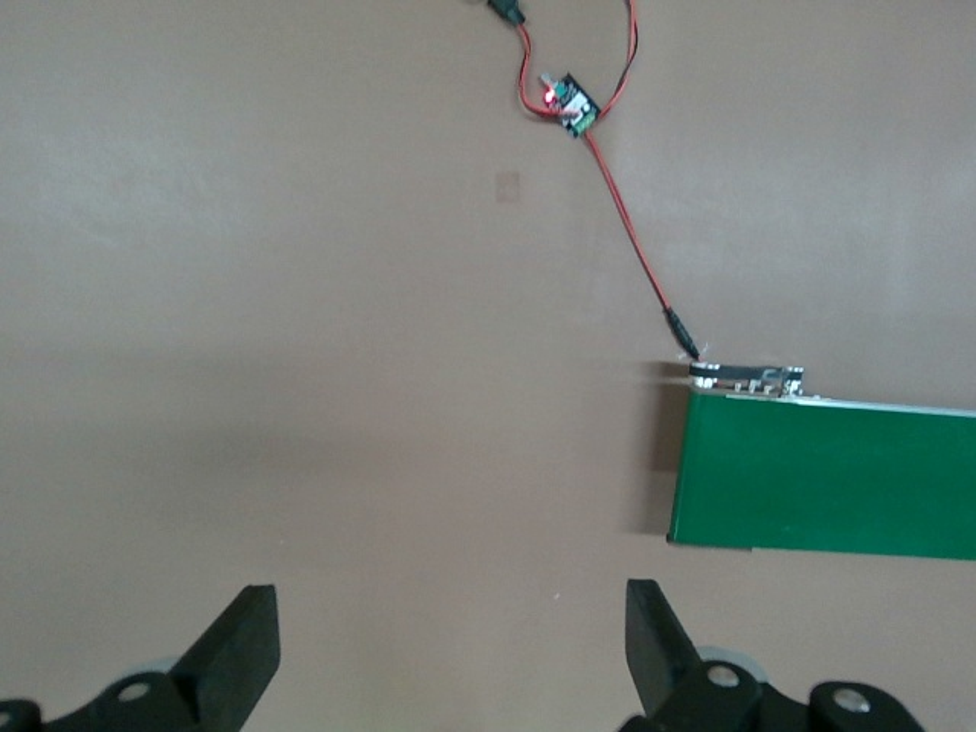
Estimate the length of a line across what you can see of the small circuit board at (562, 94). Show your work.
True size ≈ 6.2 cm
Edges: (548, 75), (588, 127)
Apparent size = √((588 − 548)² + (127 − 75)²) = 66 px
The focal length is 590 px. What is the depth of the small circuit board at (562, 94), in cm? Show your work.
Distance from the camera = focal length × true size / apparent size = 590 × 6.2 / 66 = 55.4 cm
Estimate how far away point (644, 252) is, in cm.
59.1
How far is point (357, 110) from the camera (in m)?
0.56
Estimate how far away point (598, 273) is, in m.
0.59
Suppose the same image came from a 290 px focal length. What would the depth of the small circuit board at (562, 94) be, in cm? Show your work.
Distance from the camera = focal length × true size / apparent size = 290 × 6.2 / 66 = 27.2 cm
